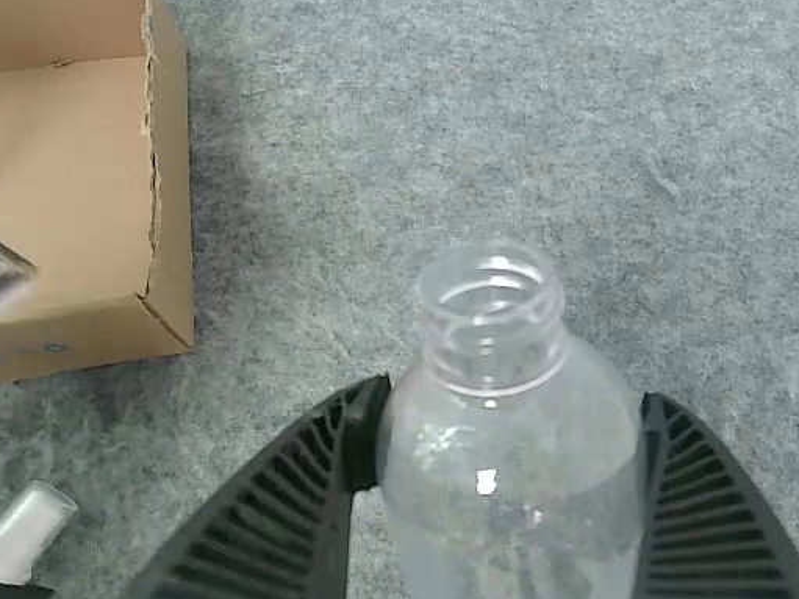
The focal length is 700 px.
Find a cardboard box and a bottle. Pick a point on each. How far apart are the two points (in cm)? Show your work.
Cardboard box: pixel (75, 91), depth ~ 32.6 cm
Bottle: pixel (510, 448), depth ~ 11.1 cm
Difference across the image ~ 22.3 cm
Depth difference = 32.6 - 11.1 = 21.5 cm
Straight-line distance = sqrt(difference across the image**2 + depth difference**2) = sqrt(22.3**2 + 21.5**2) = 31.0 cm
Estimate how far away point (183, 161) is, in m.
0.30
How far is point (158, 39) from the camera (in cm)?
29.0
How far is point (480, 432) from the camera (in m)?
0.11
